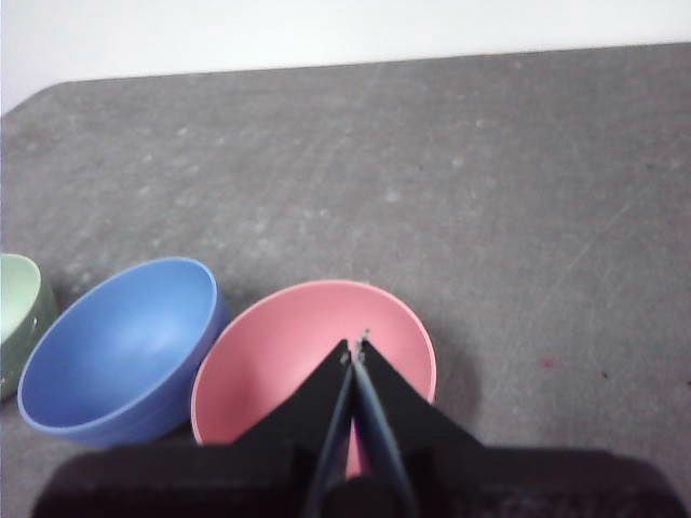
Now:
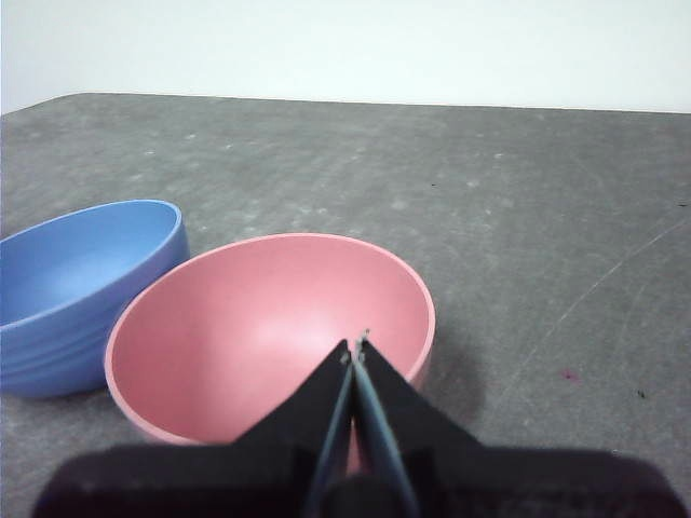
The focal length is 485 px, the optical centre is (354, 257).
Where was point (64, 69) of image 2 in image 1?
[36, 62]
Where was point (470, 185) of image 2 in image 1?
[455, 164]
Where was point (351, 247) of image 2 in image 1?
[360, 288]
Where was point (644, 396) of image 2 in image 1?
[606, 376]
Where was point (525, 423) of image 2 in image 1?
[513, 411]
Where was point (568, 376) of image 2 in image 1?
[547, 364]
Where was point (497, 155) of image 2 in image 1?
[478, 123]
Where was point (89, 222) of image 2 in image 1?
[132, 280]
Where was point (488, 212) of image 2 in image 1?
[474, 195]
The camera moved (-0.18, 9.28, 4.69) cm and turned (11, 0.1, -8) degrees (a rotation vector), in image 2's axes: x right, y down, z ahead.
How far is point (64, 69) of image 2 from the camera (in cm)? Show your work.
Same point in image 1: (36, 62)
Lens distortion: small
Without the rotation = (36, 62) rotated by (-11, -0.1, 8) degrees = (77, 124)
Parallax in y = 124 - 69 = 55 px
Pixels from centre = 124 - 257 = -133 px
Depth = (focal length * move down - pixels from centre * move ahead) / parallax = (485 * 9.28 - (-133) * 4.69) / 55 = (4500.8 - (-623.77)) / 55 = 5124.57 / 55 = 93.2 cm
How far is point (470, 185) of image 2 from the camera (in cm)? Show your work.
Same point in image 1: (455, 164)
Lens distortion: small
Without the rotation = (455, 164) rotated by (-11, -0.1, 8) degrees = (458, 273)
Parallax in y = 273 - 185 = 88 px
Pixels from centre = 273 - 257 = 16 px
Depth = (focal length * move down - pixels from centre * move ahead) / parallax = (485 * 9.28 - 16 * 4.69) / 88 = (4500.8 - 75.04) / 88 = 4425.76 / 88 = 50.3 cm
